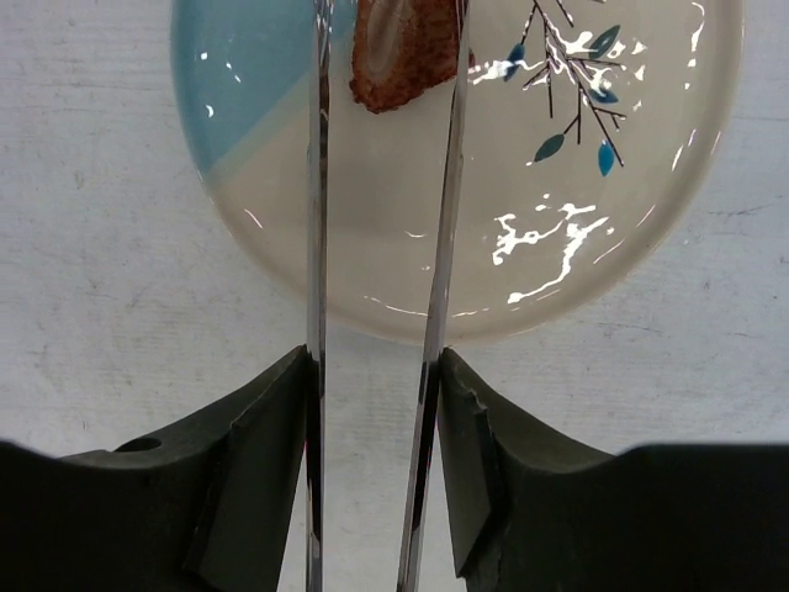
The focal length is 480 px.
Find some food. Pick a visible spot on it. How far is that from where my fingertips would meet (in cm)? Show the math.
Where the fingertips would meet: at (374, 357), depth ≈ 14.9 cm
Food: at (407, 42), depth ≈ 16.1 cm
Forward = object depth − fingertip depth = 16.1 − 14.9 = 1.2 cm
Right of the fingertips ≈ 1.1 cm
Down from the fingertips ≈ -10.4 cm
Straight-line distance = √(forward² + right² + down²) = √(1.2² + 1.1² + (-10.4)²) = 10.5 cm
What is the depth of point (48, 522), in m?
0.040
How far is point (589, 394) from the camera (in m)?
0.247
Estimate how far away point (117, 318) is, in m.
0.251
